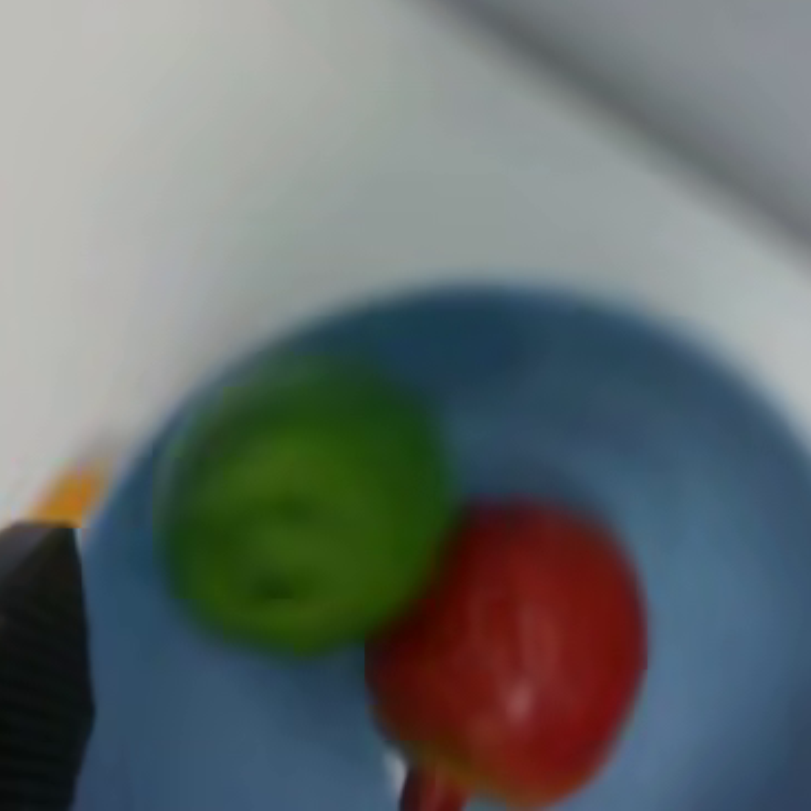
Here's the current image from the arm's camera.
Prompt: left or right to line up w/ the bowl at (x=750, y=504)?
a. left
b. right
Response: b

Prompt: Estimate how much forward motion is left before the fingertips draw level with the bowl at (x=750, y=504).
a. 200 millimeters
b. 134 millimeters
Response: a

